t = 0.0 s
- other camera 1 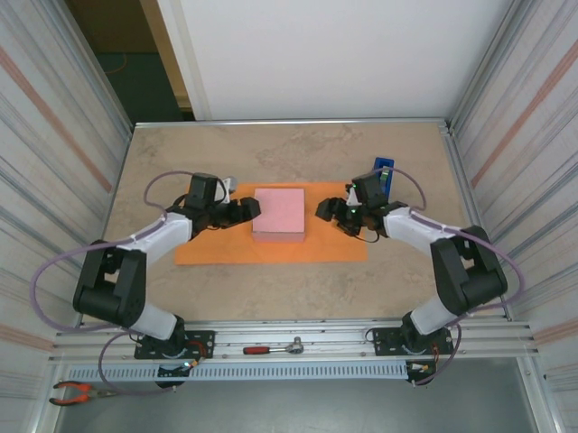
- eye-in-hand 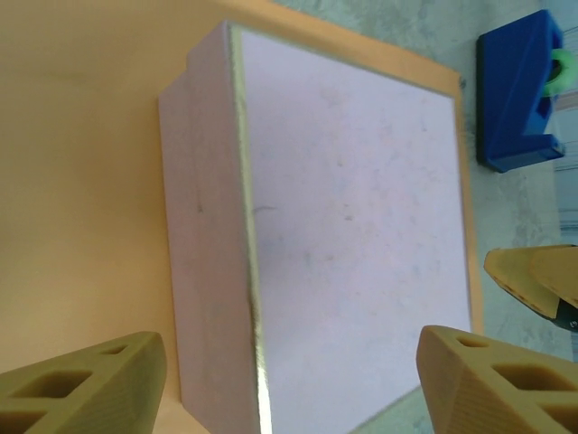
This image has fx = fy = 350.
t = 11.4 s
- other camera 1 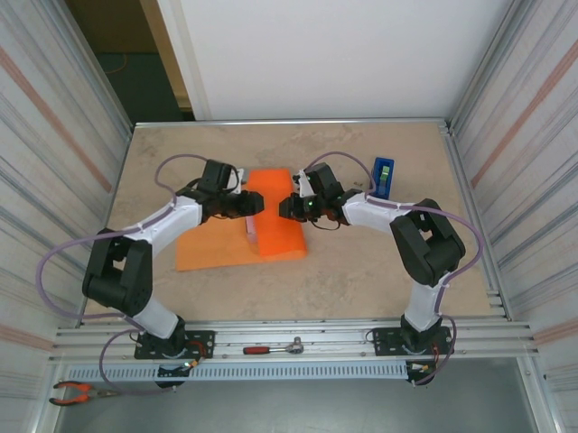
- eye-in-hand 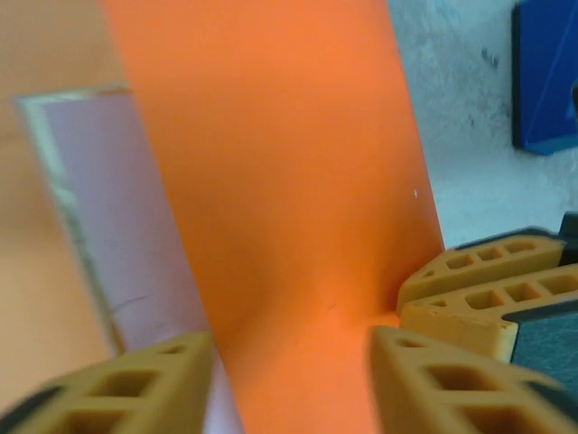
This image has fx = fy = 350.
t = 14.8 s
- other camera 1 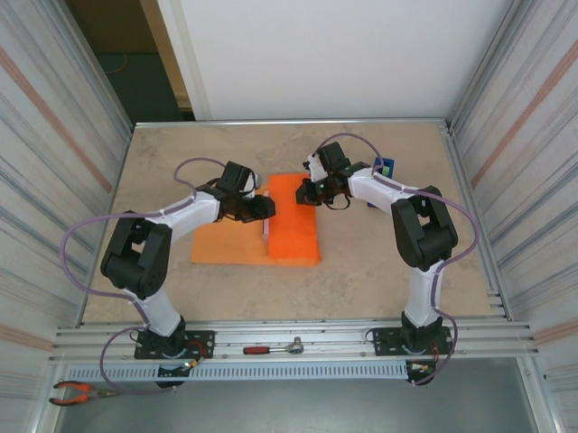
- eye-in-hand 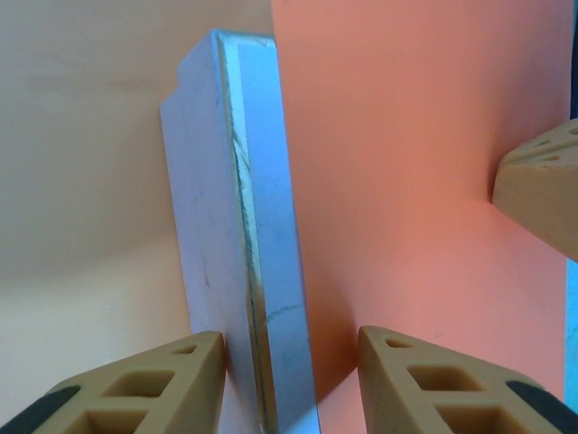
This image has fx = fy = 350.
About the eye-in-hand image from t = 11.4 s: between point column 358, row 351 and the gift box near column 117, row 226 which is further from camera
Point column 358, row 351 is further away.

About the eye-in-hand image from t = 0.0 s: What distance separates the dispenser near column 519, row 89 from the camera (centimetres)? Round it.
36 cm.

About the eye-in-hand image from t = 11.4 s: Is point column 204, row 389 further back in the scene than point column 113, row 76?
Nope.

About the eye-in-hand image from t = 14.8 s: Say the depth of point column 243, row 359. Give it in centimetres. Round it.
I'd estimate 8 cm.

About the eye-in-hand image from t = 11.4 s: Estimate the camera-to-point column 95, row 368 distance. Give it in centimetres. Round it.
It's 7 cm away.

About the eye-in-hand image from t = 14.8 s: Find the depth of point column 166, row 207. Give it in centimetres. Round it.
Roughly 13 cm from the viewpoint.

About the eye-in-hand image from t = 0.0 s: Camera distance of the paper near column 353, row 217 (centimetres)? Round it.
The paper near column 353, row 217 sits about 14 cm away.

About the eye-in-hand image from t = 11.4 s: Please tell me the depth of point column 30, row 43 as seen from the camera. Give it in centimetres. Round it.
Around 15 cm.

